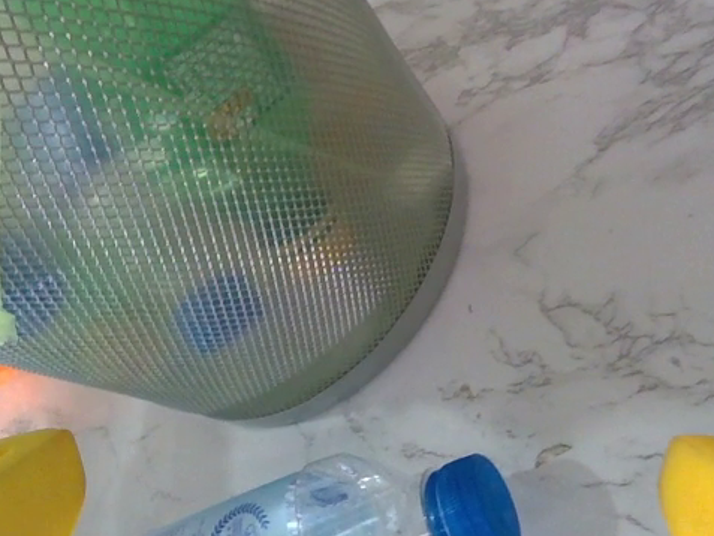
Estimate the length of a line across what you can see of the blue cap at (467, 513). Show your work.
True size ≈ 2.9 cm
Edges: (428, 527), (512, 499)
Apparent size = √((512 - 428)² + (527 - 499)²) = 89 px
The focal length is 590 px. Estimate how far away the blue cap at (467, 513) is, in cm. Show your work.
Distance = focal length · true size / apparent size = 590 · 2.9 / 89 = 19.2 cm
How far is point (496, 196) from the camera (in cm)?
28.1
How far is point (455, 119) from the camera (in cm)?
32.2
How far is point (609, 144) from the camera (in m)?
0.26
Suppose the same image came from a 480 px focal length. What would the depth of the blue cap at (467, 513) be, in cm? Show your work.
Distance = focal length · true size / apparent size = 480 · 2.9 / 89 = 15.6 cm
